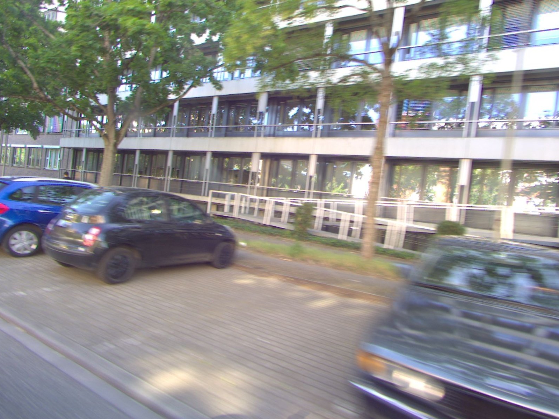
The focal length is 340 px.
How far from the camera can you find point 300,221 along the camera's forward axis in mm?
13634

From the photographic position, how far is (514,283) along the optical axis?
14.6ft

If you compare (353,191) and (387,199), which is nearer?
(387,199)

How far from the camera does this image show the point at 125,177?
29.8 metres

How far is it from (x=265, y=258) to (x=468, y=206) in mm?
8594

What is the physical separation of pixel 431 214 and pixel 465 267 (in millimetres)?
13583

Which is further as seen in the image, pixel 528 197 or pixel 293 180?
pixel 293 180

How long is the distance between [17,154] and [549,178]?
49.3 meters

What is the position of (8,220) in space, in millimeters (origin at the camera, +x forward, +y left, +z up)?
(6454, 4971, -193)

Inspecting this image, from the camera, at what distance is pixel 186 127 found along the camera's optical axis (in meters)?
24.4

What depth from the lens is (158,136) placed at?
90.8 feet

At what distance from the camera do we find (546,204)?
14300mm

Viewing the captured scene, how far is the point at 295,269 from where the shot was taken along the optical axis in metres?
7.84

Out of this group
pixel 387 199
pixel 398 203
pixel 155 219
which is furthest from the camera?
pixel 387 199

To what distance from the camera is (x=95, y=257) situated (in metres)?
5.17

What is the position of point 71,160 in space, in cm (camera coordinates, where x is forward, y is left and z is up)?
(3396, 2006, 451)

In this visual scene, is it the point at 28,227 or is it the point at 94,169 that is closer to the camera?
the point at 28,227

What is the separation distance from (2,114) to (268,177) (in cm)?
1392

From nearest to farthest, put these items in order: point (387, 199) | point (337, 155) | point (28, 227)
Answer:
point (28, 227), point (387, 199), point (337, 155)

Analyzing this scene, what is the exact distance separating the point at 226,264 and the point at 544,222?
46.2ft

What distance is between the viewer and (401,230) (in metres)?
14.2

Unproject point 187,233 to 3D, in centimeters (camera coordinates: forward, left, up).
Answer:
(665, 177, -45)

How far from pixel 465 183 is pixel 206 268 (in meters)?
12.4
